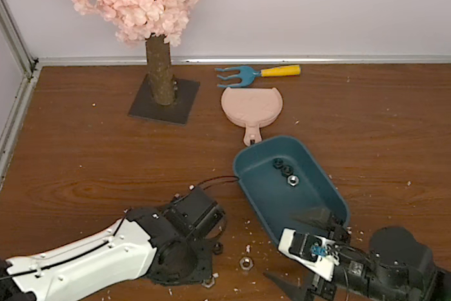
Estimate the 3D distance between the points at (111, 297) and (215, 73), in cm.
58.1
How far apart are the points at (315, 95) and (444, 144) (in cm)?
31.1
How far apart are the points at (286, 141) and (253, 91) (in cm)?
21.3
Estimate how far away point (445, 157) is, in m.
1.051
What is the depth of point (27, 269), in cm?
47.6
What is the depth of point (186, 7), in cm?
90.3
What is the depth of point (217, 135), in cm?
108.3
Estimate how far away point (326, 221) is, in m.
0.684
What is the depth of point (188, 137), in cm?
108.7
